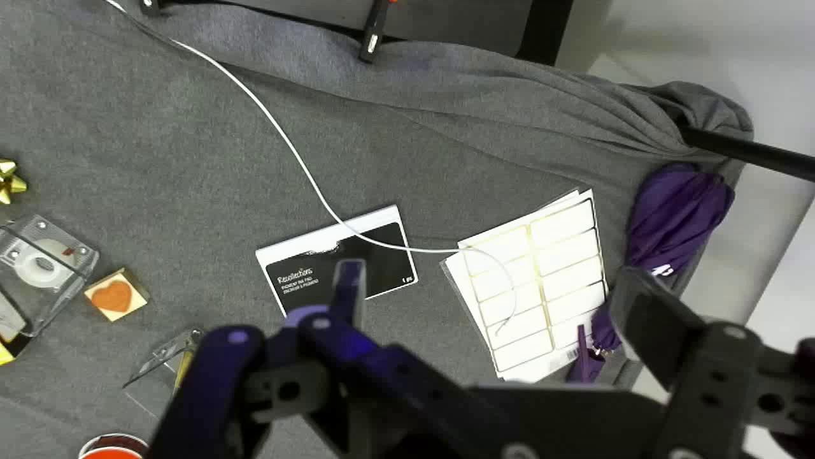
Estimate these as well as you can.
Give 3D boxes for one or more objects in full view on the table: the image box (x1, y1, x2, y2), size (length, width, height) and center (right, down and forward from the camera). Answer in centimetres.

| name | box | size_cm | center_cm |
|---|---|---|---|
| orange heart box | [85, 268, 149, 321] | [5.7, 5.2, 2.2] | [-36.3, 7.9, 58.9] |

